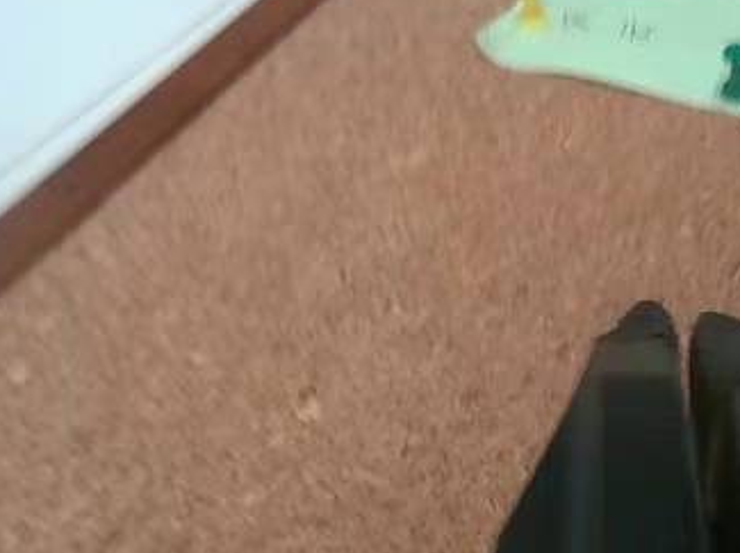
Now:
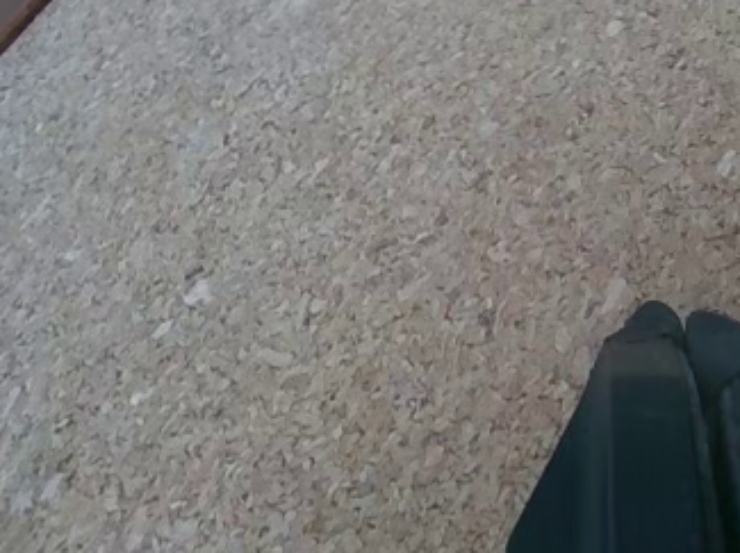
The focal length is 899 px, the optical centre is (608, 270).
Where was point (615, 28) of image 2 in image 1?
[687, 232]
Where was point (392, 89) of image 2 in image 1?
[491, 255]
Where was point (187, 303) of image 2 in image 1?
[300, 420]
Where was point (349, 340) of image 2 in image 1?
[440, 475]
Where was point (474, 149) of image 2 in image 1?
[559, 320]
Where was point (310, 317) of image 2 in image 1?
[408, 450]
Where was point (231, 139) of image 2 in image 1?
[347, 276]
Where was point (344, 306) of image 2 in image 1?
[438, 444]
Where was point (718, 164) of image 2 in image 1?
out of view
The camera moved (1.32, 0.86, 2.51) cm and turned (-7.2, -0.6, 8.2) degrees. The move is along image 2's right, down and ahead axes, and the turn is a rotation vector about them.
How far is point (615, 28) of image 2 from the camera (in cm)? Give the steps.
In image 1: (687, 232)
Lens distortion: small
Corrected for the turn = (687, 232) rotated by (7.2, 0.6, -8.2) degrees = (683, 106)
Shift in y = 106 - 28 = 78 px
Pixels from centre = 106 - 270 = -164 px
Depth = (focal length * move down - pixels from centre * move ahead) / shift = (899 * 0.86 - (-164) * 2.51) / 78 = (773.14 - (-411.64)) / 78 = 1184.78 / 78 = 15.2 cm
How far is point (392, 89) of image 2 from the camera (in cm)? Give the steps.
In image 1: (491, 255)
Lens distortion: small
Corrected for the turn = (491, 255) rotated by (7.2, 0.6, -8.2) degrees = (490, 158)
Shift in x = 490 - 392 = 98 px
Pixels from centre = 490 - 608 = -118 px
Depth = (focal length * move right - pixels from centre * move ahead) / shift = (899 * 1.32 - (-118) * 2.51) / 98 = (1186.68 - (-296.18)) / 98 = 1482.86 / 98 = 15.1 cm
